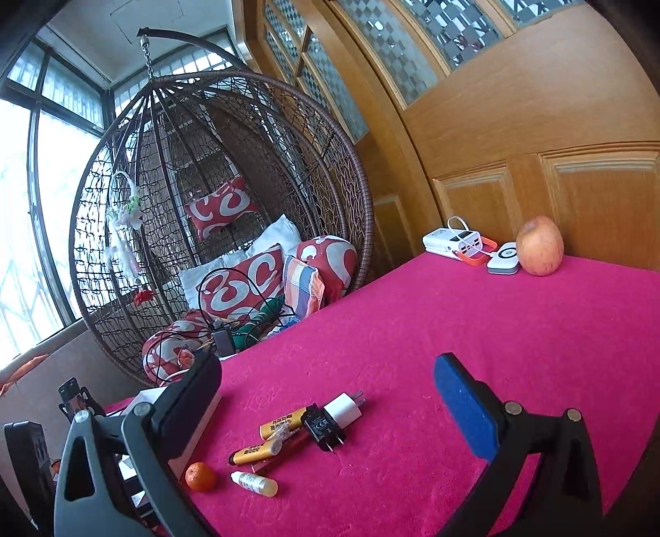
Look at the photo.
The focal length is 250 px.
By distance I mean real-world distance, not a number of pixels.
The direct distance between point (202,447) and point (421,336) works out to 35.7 centimeters.
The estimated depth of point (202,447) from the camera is 27.5 centimeters.
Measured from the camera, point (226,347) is 55.8 centimeters away.
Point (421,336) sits 32.8 centimeters from the camera.
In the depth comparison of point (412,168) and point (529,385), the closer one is point (529,385).
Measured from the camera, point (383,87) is 51.1 centimeters away.
